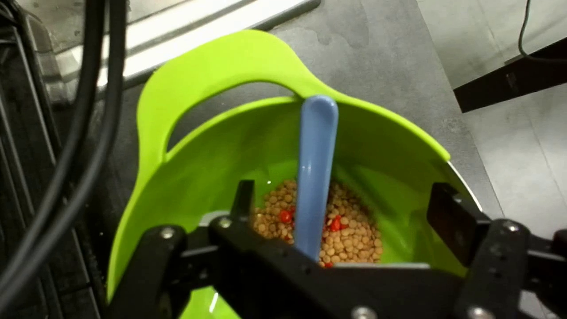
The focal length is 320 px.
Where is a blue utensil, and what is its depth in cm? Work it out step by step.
Pixel: (316, 173)
Edges: (297, 176), (330, 179)
Apparent span = sqrt((330 - 297)**2 + (179 - 176)**2) = 33 px
Real span ~ 1.7 cm
Depth = focal length * real span / apparent span = 320 * 1.7 / 33 = 16.5 cm
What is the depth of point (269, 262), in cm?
8.7
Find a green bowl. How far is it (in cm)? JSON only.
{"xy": [212, 160], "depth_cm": 19.1}
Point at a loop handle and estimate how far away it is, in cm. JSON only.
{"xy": [217, 66], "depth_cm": 16.1}
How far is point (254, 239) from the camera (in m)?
0.101
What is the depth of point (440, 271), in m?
0.095
